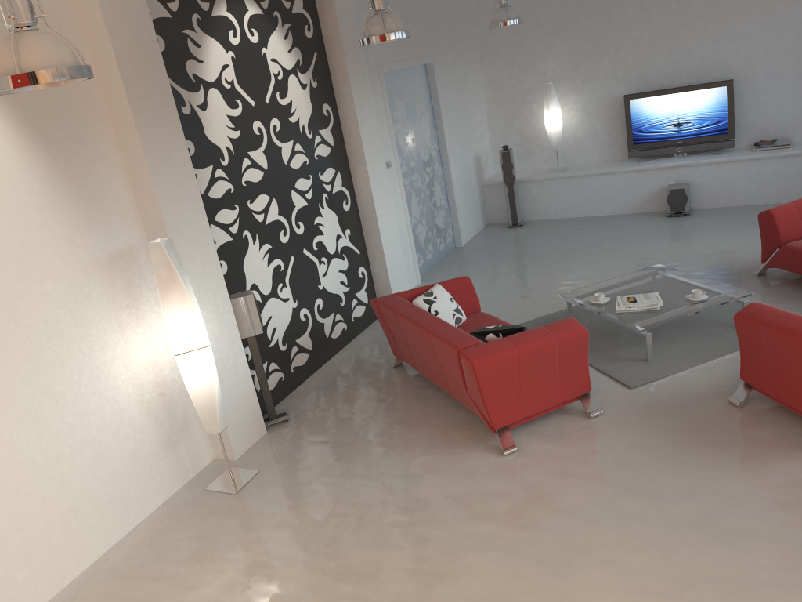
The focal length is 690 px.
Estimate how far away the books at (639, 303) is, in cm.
582.9
